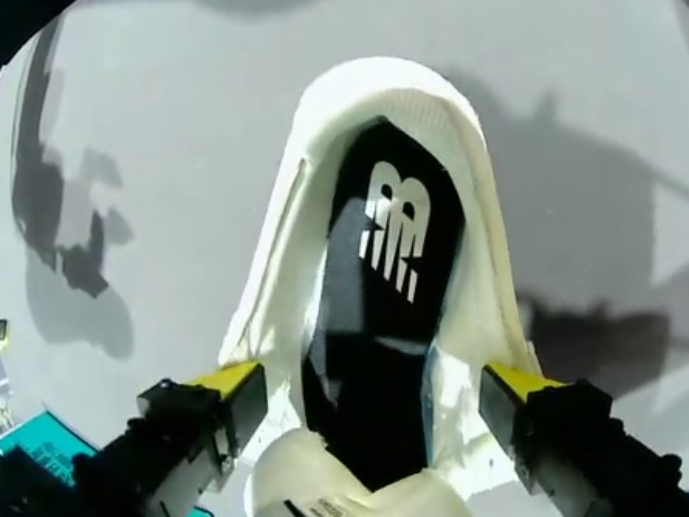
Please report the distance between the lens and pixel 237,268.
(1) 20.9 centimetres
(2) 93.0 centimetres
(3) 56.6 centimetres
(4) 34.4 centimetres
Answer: 1
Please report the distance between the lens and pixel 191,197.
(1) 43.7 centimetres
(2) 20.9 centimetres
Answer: 2
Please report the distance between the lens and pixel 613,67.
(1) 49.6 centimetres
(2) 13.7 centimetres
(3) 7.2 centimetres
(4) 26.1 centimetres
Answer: 2
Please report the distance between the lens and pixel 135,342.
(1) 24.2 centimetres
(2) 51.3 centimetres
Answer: 1
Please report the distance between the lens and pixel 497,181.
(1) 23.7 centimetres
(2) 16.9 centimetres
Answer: 2
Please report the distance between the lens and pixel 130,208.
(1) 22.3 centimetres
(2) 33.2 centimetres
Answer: 1
